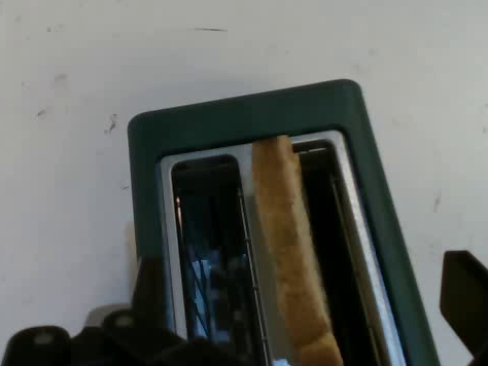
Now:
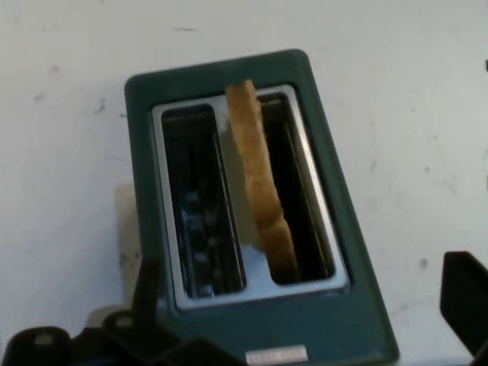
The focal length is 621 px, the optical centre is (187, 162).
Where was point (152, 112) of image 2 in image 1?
[161, 165]
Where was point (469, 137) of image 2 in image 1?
out of view
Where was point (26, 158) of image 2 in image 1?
[25, 186]
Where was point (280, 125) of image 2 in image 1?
[324, 179]
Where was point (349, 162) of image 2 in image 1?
[406, 196]
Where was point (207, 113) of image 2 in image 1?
[230, 165]
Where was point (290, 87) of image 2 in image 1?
[338, 133]
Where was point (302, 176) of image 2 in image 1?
[353, 254]
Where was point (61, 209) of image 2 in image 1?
[64, 249]
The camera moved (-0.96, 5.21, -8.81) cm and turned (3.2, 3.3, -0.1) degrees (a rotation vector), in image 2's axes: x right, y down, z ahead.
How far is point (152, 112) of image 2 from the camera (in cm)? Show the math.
In image 1: (161, 165)
Lens distortion: small
Without the rotation = (161, 165) rotated by (-3.2, -3.3, 0.1) degrees = (125, 200)
Shift in y = 200 - 112 = 88 px
Pixels from centre = 200 - 162 = 38 px
Depth = (focal length × move down - pixels from centre × move ahead) / shift = (621 × 5.21 - 38 × (-8.81)) / 88 = (3235.41 - (-334.78)) / 88 = 3570.19 / 88 = 40.6 cm
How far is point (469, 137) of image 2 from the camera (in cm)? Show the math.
In image 1: out of view, so can't triangulate
Depth by eye ≈ 56.1 cm
